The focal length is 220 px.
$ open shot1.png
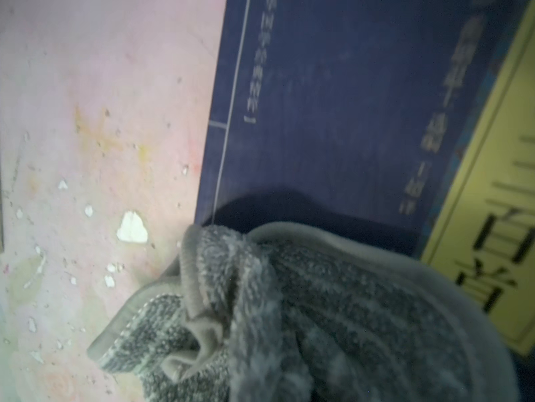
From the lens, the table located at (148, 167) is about 11.4 centimetres away.
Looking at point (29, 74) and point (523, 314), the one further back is point (29, 74).
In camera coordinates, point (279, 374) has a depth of 6.0 centimetres.
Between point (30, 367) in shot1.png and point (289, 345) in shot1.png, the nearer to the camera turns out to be point (289, 345) in shot1.png.
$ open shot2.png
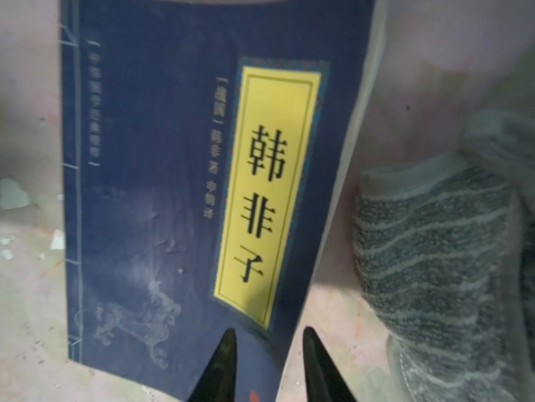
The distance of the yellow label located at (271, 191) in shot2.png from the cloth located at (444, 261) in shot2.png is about 7.7 centimetres.
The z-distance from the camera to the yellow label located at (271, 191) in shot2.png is 9.8 centimetres.
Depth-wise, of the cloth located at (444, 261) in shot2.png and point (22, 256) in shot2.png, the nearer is the cloth located at (444, 261) in shot2.png.
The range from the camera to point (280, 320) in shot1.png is 6.6 centimetres.
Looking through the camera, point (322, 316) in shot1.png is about 7.4 centimetres away.
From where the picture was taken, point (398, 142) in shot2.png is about 10.0 centimetres away.
